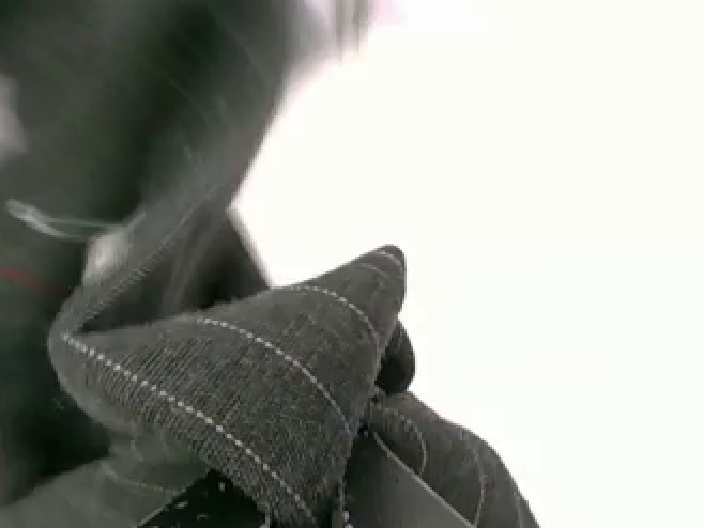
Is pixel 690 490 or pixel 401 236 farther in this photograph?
pixel 401 236

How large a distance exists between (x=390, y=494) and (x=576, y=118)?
76.3 centimetres

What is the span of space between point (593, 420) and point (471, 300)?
14.0cm

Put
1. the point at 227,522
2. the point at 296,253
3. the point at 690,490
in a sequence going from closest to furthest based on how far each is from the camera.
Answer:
the point at 227,522 → the point at 690,490 → the point at 296,253

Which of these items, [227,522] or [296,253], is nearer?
[227,522]

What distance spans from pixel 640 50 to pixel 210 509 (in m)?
0.696

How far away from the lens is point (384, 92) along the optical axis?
87.0 centimetres

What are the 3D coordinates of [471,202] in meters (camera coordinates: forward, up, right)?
(0.777, 0.057, 0.110)

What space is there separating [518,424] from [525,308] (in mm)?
107

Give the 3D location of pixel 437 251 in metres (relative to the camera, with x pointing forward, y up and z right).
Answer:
(0.744, 0.011, 0.075)

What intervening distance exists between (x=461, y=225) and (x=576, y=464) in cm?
24.0

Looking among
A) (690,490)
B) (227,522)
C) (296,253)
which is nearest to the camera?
(227,522)

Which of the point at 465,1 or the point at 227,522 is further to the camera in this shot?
the point at 465,1

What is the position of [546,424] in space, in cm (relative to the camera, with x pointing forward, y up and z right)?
(64.1, -12.3, 14.8)

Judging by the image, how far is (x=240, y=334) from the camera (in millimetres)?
106

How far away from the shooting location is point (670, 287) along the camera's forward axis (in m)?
0.714

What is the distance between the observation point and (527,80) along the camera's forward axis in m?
0.828

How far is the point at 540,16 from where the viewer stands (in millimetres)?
768

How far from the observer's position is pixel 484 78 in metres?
0.874

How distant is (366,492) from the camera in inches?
3.65

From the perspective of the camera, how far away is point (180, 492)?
0.305 feet

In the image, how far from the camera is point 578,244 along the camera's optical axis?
743 millimetres

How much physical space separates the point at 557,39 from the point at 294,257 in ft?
1.019
